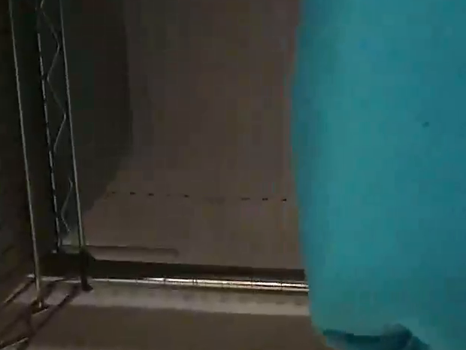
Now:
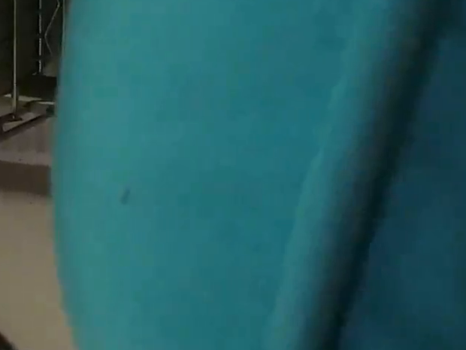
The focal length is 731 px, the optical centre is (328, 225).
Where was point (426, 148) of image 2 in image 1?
moved
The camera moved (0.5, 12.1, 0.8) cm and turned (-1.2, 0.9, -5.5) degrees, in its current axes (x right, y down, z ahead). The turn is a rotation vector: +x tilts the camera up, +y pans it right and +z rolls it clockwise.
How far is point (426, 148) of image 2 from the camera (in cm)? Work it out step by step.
Same point in image 1: it moved, so can't triangulate
Depth by eye ≈ 7.5 cm
